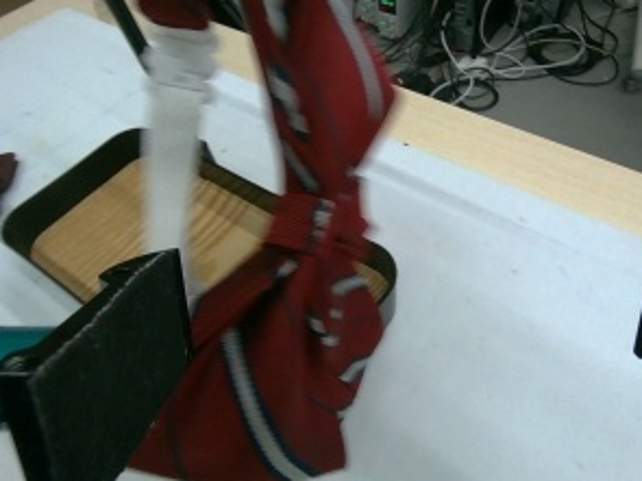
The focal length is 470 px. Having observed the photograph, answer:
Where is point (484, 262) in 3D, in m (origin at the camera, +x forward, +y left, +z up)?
(0.237, -0.084, -0.011)

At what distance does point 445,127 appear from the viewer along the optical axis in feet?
1.09

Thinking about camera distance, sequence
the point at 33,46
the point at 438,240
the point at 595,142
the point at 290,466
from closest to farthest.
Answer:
the point at 290,466, the point at 438,240, the point at 33,46, the point at 595,142

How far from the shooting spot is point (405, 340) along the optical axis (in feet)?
0.72

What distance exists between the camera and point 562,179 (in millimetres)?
288

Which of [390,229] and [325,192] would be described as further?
[390,229]

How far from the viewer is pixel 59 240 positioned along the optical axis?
276 mm

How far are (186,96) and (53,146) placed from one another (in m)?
0.29

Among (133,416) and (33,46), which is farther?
(33,46)

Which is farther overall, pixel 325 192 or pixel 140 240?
pixel 140 240

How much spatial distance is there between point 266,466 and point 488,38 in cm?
156.4

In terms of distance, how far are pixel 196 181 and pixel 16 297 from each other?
11.4 cm

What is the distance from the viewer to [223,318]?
11.8 centimetres

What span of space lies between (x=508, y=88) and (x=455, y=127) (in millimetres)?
1125

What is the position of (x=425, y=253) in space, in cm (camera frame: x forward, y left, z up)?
(24.6, -5.6, -0.7)

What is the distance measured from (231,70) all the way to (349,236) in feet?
1.05

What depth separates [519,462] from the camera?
0.592 feet

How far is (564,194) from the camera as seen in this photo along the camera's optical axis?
11.03 inches

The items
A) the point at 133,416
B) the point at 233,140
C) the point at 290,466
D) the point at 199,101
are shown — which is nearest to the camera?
the point at 133,416

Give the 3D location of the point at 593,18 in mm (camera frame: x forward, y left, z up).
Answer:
(1437, -866, 708)

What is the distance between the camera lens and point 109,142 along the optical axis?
29.2 cm

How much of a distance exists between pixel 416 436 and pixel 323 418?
77 millimetres

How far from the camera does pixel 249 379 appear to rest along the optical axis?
0.12 metres
